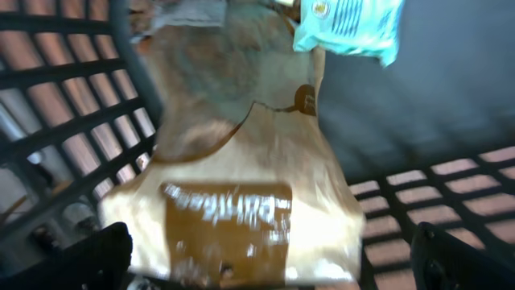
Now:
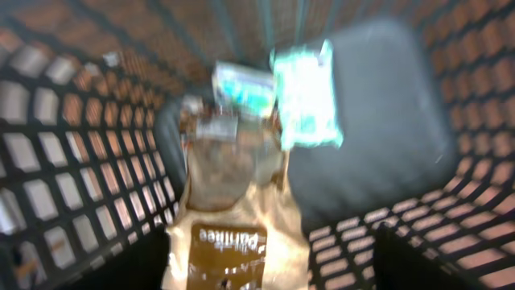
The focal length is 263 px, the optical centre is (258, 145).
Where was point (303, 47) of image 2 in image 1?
out of view
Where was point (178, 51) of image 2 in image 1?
out of view
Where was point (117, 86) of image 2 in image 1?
out of view
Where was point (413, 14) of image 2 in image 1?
out of view
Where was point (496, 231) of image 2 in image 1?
out of view
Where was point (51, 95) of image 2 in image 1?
out of view
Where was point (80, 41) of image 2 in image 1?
out of view
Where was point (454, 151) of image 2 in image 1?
out of view
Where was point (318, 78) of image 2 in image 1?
out of view
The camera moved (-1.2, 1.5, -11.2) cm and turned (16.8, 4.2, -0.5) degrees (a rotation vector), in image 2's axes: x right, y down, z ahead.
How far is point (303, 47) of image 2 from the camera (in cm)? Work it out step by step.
In image 1: out of view, so can't triangulate
Estimated depth ≈ 32.0 cm
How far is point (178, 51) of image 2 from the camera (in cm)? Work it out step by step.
In image 1: out of view, so can't triangulate
Estimated depth ≈ 24.3 cm
